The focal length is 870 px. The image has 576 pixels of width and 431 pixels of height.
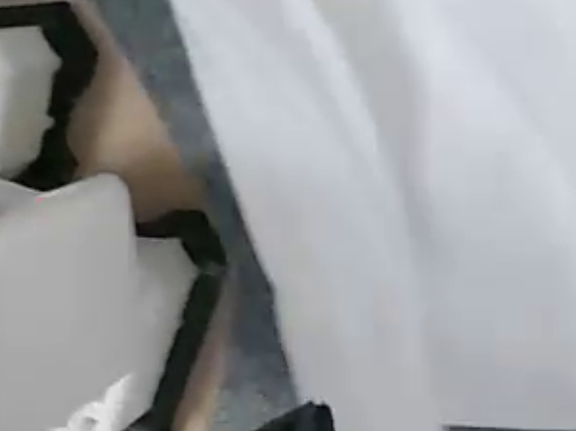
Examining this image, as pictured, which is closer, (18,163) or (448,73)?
(448,73)

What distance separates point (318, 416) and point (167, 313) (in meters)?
0.090

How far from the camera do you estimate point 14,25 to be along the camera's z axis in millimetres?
205

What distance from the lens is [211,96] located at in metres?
0.190

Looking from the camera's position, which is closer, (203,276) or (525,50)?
(525,50)

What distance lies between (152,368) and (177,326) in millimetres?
12

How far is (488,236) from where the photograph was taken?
0.552ft

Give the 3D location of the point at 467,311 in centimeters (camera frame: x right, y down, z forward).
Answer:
(3.7, 2.0, 17.7)

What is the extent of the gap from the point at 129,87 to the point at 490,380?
10.7 centimetres

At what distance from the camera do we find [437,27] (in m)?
0.158

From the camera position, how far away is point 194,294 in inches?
8.45

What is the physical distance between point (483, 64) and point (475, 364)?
6.4cm

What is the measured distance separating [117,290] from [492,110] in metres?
0.087

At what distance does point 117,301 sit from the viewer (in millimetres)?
189

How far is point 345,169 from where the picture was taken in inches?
7.04

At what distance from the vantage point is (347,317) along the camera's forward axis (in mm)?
194

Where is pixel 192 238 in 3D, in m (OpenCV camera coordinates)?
(-0.023, 0.006, 0.215)

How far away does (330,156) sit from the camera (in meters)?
0.180

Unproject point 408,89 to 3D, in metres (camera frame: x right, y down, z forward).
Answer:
(0.023, -0.024, 0.164)

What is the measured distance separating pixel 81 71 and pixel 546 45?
112 mm

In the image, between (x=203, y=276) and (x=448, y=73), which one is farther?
(x=203, y=276)
